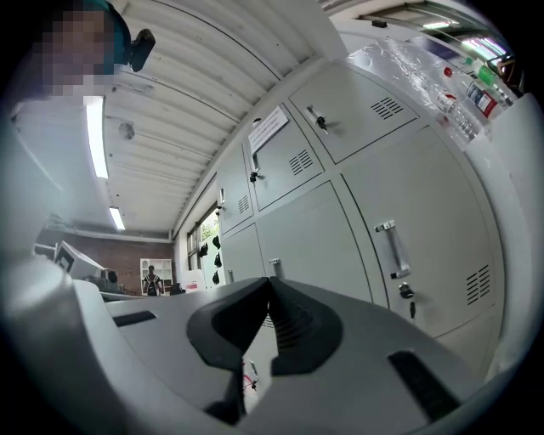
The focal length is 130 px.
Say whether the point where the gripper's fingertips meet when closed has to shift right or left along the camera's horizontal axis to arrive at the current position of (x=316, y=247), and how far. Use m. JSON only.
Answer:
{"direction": "right", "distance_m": 0.118}

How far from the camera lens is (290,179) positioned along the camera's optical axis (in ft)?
1.276

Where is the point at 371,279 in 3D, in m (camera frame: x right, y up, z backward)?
(0.205, -0.135, -0.209)

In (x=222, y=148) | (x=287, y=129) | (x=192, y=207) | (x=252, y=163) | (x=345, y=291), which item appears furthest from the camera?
(x=192, y=207)

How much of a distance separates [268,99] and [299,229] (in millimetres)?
1520

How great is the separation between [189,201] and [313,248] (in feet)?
9.314

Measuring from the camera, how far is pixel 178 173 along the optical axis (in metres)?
1.907

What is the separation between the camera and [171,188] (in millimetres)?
2143

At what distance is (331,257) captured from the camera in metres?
0.275

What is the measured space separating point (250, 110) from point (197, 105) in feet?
2.078

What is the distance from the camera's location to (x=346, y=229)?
26.3 cm

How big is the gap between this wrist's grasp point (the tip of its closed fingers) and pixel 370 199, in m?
0.268

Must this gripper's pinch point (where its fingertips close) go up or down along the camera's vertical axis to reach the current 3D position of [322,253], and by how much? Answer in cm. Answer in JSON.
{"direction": "down", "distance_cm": 4.1}

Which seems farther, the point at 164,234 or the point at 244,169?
the point at 164,234

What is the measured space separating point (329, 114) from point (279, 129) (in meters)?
0.200

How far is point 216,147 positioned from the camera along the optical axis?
67.14 inches

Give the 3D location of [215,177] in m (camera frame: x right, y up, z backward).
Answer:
(-0.900, 0.601, -1.907)

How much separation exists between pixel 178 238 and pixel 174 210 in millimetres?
1215

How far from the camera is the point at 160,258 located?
129.19 inches

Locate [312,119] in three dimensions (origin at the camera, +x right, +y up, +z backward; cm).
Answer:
(13.3, 31.4, -35.4)

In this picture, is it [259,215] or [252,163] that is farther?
[252,163]

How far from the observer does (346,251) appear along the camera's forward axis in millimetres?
255

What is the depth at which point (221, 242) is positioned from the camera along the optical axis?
0.630 m

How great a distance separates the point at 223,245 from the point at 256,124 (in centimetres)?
64.1

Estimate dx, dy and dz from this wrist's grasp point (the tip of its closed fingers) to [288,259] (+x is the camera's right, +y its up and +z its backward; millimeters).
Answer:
(55, -76, -246)

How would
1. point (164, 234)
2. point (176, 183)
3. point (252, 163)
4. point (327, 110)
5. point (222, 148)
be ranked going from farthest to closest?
point (164, 234) > point (176, 183) > point (222, 148) > point (252, 163) > point (327, 110)

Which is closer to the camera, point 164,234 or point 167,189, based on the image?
point 167,189
